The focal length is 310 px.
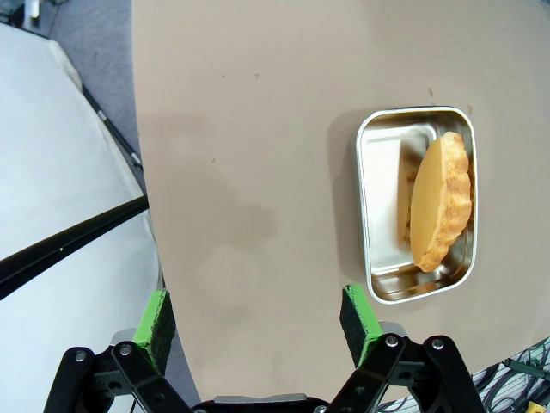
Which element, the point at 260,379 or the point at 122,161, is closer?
the point at 260,379

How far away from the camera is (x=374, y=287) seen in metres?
0.32

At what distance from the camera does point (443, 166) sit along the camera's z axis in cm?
24.3

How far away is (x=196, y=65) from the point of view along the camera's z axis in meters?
0.29

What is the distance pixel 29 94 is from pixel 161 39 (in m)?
0.82

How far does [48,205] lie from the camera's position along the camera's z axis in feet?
2.19

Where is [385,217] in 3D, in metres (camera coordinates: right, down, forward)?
(0.126, 0.005, 0.321)

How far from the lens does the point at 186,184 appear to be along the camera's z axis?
313 millimetres

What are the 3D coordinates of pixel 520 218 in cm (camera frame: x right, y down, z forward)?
(34.2, 0.8, 32.6)

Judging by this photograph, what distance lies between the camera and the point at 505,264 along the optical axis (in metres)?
0.34

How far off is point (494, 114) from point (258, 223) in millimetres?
315

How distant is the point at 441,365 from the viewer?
0.269ft

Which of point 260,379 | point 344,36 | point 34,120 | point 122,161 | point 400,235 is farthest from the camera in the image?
point 122,161

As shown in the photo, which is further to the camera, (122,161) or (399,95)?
(122,161)

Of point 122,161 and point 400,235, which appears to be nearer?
point 400,235

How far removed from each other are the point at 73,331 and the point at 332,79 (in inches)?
30.88

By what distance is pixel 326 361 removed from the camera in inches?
14.35

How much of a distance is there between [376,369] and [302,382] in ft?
1.11

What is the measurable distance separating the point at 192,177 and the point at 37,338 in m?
0.59

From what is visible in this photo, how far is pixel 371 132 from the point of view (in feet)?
0.99

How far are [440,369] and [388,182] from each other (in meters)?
0.26

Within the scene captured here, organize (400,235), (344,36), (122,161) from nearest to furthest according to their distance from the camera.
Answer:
(344,36) → (400,235) → (122,161)

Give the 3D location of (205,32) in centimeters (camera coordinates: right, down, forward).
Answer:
(-6.4, -18.6, 28.0)
